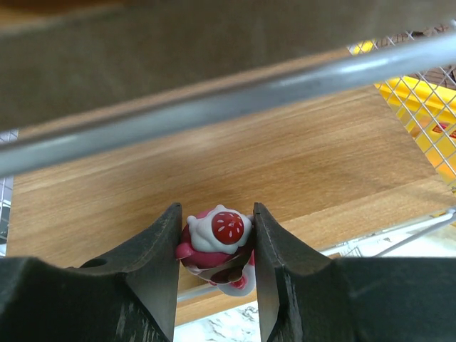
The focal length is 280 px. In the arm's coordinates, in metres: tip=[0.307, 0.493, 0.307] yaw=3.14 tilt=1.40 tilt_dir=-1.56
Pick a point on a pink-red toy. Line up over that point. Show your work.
Pink-red toy: at (216, 231)
Spot straight below the gripper: (224, 230)
Error right in the picture ≈ 0.002 m
Error up in the picture ≈ -0.020 m
Picture right, in the arm's axes = (cos(yaw), sin(yaw)) = (cos(3.14), sin(3.14)) = (-1.000, 0.002)
Picture up, in the arm's axes = (-sin(yaw), cos(yaw)) = (-0.002, -1.000)
Move = error right · picture right + error up · picture up = 0.002 · (-1.000, 0.002) + (-0.020) · (-0.002, -1.000) = (-0.002, 0.020) m
Target = tip + move = (0.307, 0.493) + (-0.002, 0.020) = (0.305, 0.513) m
Distance to move = √((-0.002)² + 0.020²) = 0.02010 m
Lined up before the move (within 0.02 m)? 0.02010 ≥ 0.02, so no
